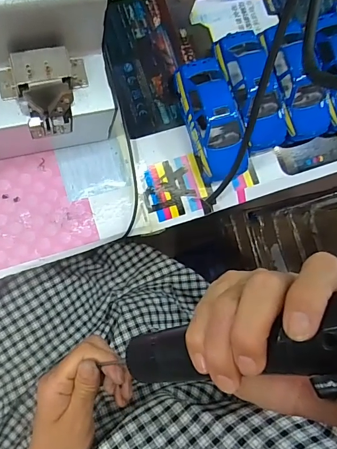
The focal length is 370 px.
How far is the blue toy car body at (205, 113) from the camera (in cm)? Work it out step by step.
Edge pixels: (187, 63), (222, 181)
Real size ≈ 13.1 cm
Size in the image = √((222 − 187)² + (181 − 63)²) = 123 px
Depth = focal length × real size / size in the image = 370 × 13.1 / 123 = 39.4 cm
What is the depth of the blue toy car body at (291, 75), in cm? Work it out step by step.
Edge pixels: (275, 25), (301, 143)
Real size ≈ 13.3 cm
Size in the image = √((301 − 275)² + (143 − 25)²) = 121 px
Depth = focal length × real size / size in the image = 370 × 13.3 / 121 = 40.7 cm
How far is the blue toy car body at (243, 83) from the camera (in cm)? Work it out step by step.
Edge pixels: (233, 32), (274, 147)
Real size ≈ 13.2 cm
Size in the image = √((274 − 233)² + (147 − 32)²) = 122 px
Depth = focal length × real size / size in the image = 370 × 13.2 / 122 = 40.0 cm
